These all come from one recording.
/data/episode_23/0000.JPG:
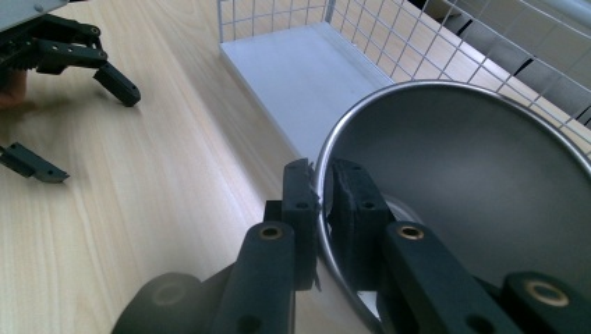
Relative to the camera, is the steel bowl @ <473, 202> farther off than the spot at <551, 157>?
yes
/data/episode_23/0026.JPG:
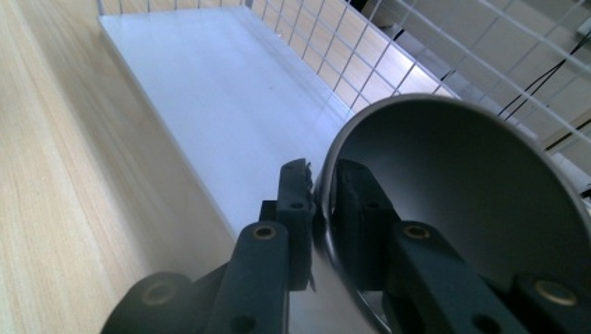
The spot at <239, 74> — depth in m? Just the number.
0.265
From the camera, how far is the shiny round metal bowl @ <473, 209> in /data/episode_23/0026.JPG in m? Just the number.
0.161
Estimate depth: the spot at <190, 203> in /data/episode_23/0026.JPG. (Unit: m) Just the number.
0.196
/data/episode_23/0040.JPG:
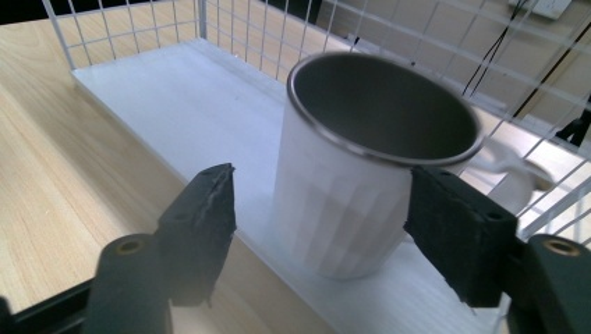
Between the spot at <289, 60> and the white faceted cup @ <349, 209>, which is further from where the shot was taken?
spot at <289, 60>
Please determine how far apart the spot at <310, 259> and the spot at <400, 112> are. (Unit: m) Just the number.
0.099
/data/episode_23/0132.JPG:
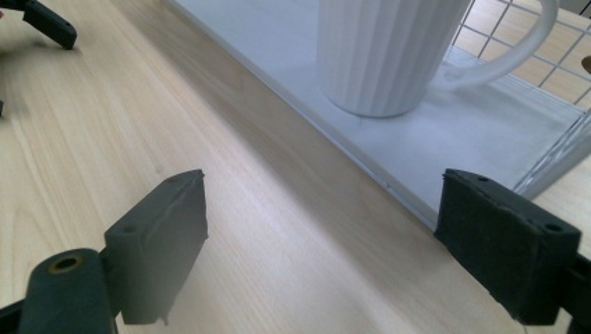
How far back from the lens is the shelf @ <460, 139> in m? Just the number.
0.197
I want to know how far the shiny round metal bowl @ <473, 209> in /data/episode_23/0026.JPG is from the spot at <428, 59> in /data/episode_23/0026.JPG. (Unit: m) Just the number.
1.666
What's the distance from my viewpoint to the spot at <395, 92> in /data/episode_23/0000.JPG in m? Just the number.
0.131
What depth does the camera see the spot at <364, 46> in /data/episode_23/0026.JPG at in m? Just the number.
0.383
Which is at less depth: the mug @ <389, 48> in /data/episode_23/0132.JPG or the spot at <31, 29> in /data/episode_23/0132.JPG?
mug @ <389, 48> in /data/episode_23/0132.JPG
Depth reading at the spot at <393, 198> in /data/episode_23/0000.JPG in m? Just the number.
0.177
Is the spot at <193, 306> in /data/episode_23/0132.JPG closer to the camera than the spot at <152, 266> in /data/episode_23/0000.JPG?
yes
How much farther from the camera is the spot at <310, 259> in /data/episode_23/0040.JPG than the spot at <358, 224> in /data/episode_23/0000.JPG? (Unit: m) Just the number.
0.094
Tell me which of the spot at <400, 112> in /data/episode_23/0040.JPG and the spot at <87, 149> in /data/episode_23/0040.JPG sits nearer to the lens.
spot at <400, 112> in /data/episode_23/0040.JPG
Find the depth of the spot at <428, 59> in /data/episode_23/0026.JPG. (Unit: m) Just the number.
1.594
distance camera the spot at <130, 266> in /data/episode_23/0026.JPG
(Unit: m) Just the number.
0.165
